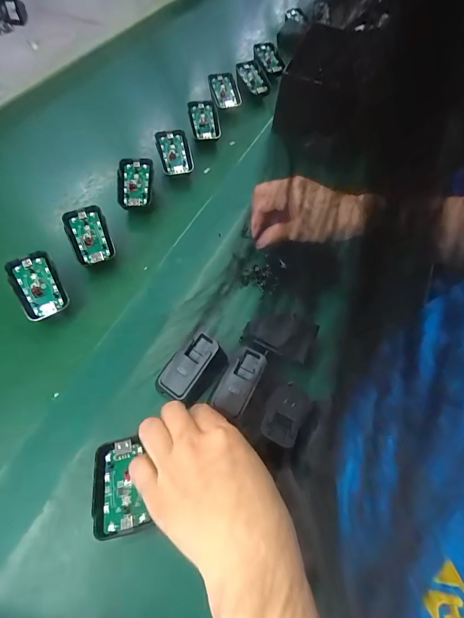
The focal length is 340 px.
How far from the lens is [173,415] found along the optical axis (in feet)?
0.757

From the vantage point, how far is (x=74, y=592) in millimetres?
247

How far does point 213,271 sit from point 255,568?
0.285 m

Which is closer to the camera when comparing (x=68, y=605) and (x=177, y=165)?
(x=68, y=605)

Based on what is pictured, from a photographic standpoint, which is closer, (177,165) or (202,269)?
(202,269)

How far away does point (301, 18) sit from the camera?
71.3cm

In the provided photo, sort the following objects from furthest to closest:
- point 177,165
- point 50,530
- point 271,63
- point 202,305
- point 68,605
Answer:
point 271,63 → point 177,165 → point 202,305 → point 50,530 → point 68,605

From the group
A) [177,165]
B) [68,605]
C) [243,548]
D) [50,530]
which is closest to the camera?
[243,548]

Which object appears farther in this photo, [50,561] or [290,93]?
[290,93]

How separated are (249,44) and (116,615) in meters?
1.656

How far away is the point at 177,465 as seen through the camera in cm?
20.4

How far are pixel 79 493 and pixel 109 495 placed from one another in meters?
0.061

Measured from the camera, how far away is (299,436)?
279 millimetres

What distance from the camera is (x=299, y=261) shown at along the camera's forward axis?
1.271 ft

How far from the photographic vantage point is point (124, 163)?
0.440m

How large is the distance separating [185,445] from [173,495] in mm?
28

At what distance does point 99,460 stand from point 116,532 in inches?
2.15

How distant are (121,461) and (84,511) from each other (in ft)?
0.206

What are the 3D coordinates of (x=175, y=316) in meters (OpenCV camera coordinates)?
(-0.062, 0.008, 0.372)

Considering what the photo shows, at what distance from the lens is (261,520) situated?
0.184 metres

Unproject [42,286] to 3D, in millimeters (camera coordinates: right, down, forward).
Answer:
(-197, -24, 350)

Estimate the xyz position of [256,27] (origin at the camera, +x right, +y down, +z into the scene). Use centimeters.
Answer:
(9.2, -107.5, 128.7)

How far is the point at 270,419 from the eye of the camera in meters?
0.283
